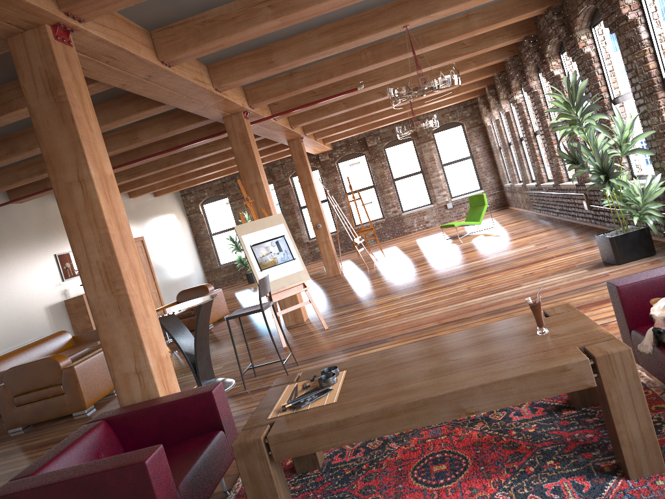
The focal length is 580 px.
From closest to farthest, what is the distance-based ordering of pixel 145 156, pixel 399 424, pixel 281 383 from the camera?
1. pixel 399 424
2. pixel 281 383
3. pixel 145 156

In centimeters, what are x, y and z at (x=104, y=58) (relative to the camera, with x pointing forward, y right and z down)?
(454, -180, -130)

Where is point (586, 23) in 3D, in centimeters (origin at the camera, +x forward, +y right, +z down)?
(719, 318, -249)

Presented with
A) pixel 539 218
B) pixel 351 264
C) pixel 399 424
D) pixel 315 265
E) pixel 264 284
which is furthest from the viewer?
pixel 315 265

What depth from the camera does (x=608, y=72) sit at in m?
7.19

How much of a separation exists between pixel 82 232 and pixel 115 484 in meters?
1.72

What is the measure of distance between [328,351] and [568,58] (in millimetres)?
5714

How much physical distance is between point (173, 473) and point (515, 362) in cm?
179

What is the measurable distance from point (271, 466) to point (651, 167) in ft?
19.8

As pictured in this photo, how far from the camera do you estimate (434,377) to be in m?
2.65

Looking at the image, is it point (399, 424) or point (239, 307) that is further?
point (239, 307)

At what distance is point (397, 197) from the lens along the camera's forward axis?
56.2 ft

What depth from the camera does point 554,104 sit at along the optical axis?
603 cm

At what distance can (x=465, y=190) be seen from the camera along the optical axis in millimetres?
16885

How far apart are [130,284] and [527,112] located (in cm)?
984

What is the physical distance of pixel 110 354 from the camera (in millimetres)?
3746

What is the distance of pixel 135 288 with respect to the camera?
3803mm

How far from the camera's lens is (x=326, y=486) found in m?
3.08

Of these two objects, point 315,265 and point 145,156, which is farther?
point 315,265

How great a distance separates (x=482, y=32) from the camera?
7733 millimetres

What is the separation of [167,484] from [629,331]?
248 cm

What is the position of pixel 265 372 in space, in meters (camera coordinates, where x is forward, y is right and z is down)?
(5.95, -0.69, 1.55)
